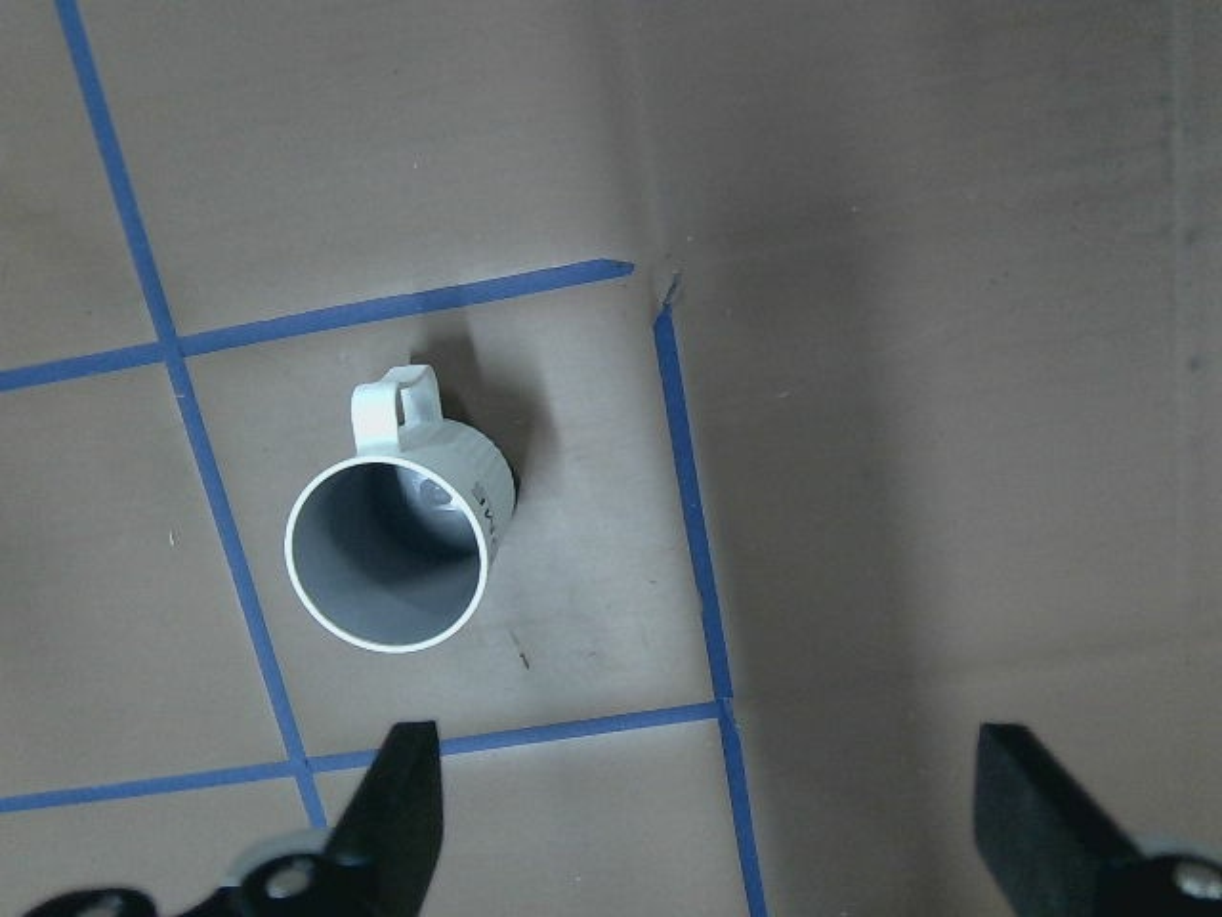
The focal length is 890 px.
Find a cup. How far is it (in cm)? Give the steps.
Position in the image: (392, 535)
Endpoints: (342, 638), (455, 422)
Apparent size = sqrt((455 - 342)**2 + (638 - 422)**2) = 244 px
Physical size ~ 11.3 cm
Depth = focal length * physical size / apparent size = 890 * 11.3 / 244 = 41.2 cm
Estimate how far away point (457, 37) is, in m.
0.39
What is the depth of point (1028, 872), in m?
0.12
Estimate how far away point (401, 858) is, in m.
0.11
